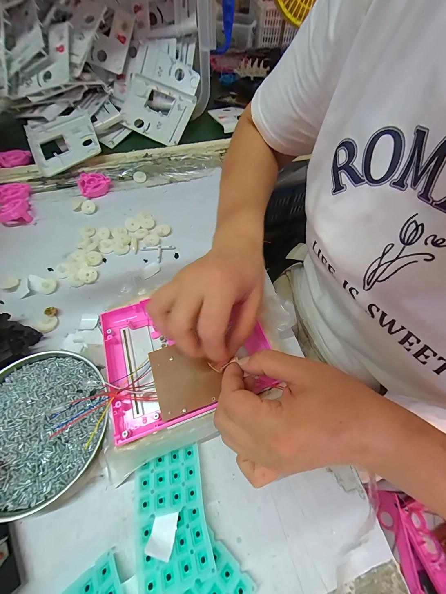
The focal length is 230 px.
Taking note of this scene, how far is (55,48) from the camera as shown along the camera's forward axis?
0.449m

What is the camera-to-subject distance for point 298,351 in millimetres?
287

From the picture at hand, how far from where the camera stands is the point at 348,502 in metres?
0.213

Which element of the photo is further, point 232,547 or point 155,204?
point 155,204

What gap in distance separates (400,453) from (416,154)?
8.16 inches

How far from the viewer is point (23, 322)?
0.987ft

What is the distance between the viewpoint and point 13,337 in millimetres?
262

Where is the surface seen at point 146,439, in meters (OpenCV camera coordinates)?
(-0.067, 0.125, 0.206)

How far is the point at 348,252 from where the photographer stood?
21.3 centimetres

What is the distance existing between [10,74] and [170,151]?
14.04 inches

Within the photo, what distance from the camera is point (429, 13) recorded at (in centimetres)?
14.5

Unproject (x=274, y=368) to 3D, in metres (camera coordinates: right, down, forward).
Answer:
(0.040, 0.055, 0.181)

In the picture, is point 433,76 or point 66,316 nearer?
point 433,76

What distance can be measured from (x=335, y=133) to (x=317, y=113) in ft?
0.155

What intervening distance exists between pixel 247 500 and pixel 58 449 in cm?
18.6

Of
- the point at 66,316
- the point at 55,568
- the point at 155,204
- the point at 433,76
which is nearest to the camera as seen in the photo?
the point at 433,76

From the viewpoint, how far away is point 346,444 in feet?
0.493

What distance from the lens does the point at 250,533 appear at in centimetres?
20.5

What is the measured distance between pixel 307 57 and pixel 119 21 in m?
0.554

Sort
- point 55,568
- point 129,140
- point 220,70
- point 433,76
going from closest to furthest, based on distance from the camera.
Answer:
point 433,76, point 55,568, point 129,140, point 220,70

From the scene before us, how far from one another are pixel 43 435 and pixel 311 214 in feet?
1.148

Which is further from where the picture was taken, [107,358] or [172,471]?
[107,358]

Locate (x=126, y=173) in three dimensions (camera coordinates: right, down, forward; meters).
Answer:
(-0.185, -0.236, 0.449)
